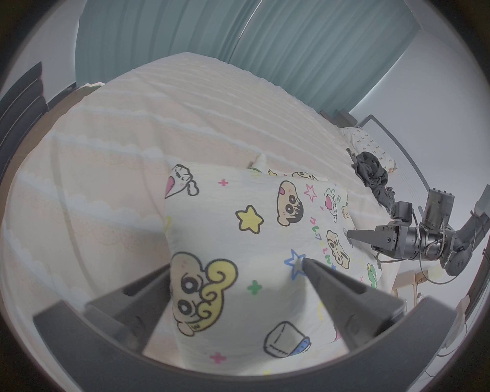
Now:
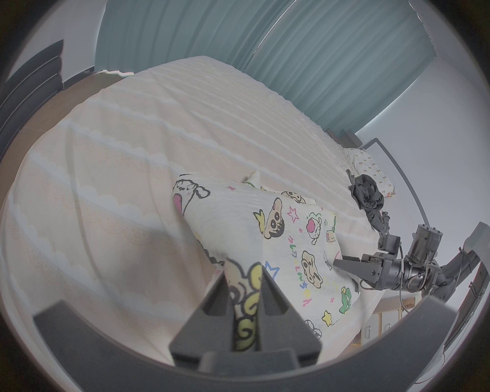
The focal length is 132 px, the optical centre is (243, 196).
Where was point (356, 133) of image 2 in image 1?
[350, 112]
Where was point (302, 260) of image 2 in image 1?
[328, 241]
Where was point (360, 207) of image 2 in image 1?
[365, 185]
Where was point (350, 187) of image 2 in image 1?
[353, 166]
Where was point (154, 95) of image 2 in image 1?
[140, 92]
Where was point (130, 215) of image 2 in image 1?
[127, 220]
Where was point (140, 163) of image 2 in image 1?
[132, 161]
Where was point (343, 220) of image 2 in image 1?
[353, 199]
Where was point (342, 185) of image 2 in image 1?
[345, 163]
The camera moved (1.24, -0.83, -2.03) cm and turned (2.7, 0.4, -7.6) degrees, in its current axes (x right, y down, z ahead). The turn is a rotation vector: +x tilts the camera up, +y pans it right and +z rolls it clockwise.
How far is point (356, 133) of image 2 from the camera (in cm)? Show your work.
Same point in image 1: (350, 112)
Lens distortion: too large to triangulate
Estimated depth ≈ 143.3 cm
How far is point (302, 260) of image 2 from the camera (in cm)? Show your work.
Same point in image 1: (328, 241)
Lens distortion: too large to triangulate
Estimated depth ≈ 14.1 cm
